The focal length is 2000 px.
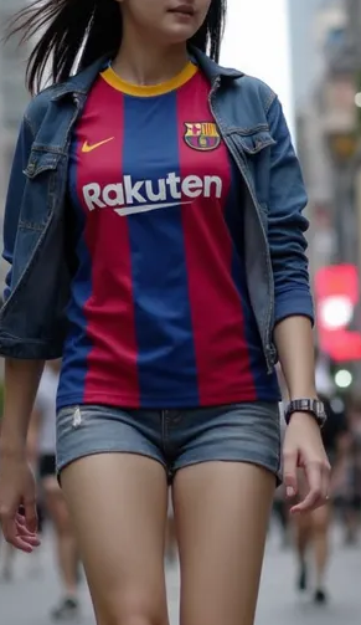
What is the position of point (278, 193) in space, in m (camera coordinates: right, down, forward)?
(0.20, -0.25, 4.20)

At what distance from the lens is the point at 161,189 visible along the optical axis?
4.02 m

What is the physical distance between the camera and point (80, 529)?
3.90 meters

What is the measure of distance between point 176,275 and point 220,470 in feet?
1.33

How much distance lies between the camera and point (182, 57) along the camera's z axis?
4.28m

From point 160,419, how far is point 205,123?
628mm

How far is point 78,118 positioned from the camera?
421cm

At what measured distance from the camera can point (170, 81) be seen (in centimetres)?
426

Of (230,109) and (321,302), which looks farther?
(321,302)

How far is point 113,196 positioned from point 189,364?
0.37 meters

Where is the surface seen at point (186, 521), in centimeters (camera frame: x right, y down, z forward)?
(1, 41, 393)

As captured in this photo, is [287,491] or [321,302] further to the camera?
[321,302]

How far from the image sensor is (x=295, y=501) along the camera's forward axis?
12.6 feet

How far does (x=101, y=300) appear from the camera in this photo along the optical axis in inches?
160

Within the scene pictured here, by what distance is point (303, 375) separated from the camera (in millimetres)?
3980

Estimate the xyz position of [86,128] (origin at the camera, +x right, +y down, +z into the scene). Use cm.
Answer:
(-20, -38, 419)

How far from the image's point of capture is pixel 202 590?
3824 mm

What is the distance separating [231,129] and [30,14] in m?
0.68

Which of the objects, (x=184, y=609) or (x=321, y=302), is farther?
(x=321, y=302)

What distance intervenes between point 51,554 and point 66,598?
43.0 ft

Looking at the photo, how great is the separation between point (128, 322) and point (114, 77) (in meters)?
0.59
